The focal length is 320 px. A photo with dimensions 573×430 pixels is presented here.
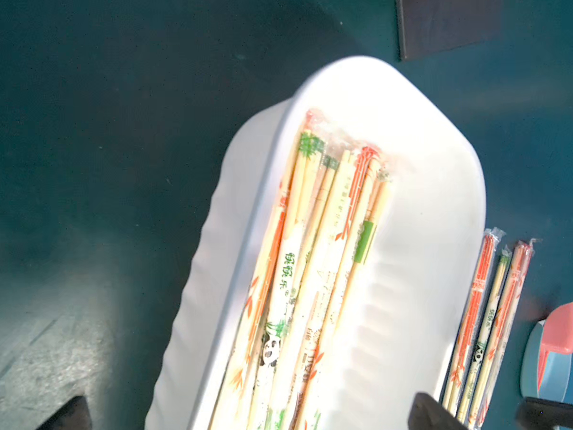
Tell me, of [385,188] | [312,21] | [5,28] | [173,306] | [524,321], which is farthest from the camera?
[524,321]

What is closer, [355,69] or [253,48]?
[355,69]

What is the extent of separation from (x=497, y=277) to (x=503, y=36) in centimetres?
23.1

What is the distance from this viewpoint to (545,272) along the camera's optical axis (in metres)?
0.483

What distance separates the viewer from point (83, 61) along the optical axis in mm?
117

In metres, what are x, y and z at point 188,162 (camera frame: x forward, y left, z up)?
(0.150, 0.048, 0.024)

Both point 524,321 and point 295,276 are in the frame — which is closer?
point 295,276

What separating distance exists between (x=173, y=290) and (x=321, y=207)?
0.094 m

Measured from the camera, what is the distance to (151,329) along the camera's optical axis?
0.153 metres

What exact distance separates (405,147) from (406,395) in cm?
14.0

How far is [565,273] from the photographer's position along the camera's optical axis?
0.539 meters

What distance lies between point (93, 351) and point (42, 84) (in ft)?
0.354

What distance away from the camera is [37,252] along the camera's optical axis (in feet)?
0.388

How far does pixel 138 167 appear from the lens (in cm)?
13.6

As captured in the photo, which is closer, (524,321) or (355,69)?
(355,69)

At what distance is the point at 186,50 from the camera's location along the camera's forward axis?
0.463 ft

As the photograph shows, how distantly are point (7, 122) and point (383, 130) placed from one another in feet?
0.553

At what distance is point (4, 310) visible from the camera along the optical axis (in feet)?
0.376

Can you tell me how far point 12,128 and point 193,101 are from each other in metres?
0.072

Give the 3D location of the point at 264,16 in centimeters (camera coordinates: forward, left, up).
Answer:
(16.2, 1.2, 9.6)

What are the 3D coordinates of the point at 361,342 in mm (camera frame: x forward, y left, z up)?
(229, -50, -81)

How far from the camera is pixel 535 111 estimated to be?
0.378 m

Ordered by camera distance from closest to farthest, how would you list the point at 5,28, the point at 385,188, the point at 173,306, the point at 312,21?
the point at 5,28 < the point at 173,306 < the point at 312,21 < the point at 385,188
